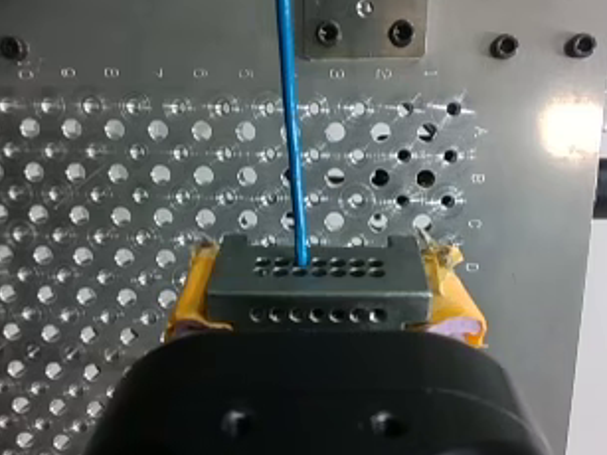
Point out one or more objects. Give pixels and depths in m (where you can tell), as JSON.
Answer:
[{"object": "blue cable", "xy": [289, 127]}, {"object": "grey connector", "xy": [315, 285], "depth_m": 0.112}]

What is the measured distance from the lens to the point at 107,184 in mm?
284

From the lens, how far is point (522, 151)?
0.272 metres

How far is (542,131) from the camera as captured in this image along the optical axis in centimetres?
26.9

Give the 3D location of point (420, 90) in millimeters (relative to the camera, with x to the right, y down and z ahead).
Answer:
(51, -60, 261)

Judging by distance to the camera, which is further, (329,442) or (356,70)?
(356,70)

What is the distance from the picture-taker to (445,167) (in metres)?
0.271

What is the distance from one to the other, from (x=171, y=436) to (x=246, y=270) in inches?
1.98

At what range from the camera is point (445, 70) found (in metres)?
0.260

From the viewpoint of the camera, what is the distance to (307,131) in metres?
0.268

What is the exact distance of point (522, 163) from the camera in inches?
10.74

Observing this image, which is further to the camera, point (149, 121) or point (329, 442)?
point (149, 121)

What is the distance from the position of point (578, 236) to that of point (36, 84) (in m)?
0.260

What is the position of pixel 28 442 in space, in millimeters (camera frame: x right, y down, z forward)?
(-143, 111, 312)

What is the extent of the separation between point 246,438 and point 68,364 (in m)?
0.266

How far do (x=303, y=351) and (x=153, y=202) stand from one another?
213 mm

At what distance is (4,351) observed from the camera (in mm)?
308
